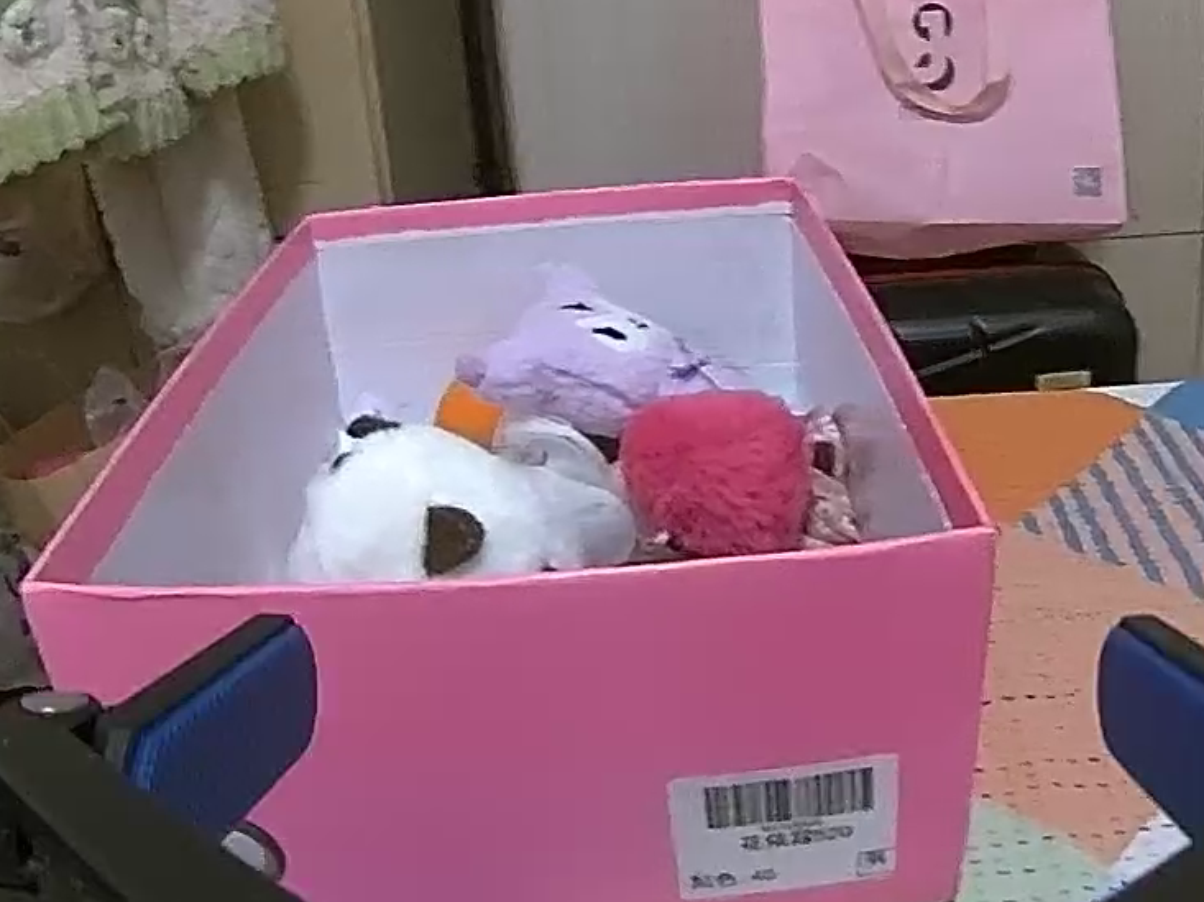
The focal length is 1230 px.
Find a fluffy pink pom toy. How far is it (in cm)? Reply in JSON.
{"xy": [712, 464], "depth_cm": 36.9}
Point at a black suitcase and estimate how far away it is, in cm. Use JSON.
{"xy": [1030, 316], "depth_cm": 101.3}
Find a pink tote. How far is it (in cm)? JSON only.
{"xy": [940, 94], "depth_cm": 104.2}
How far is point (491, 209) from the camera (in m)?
0.492
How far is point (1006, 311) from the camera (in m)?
1.020
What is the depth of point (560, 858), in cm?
25.4
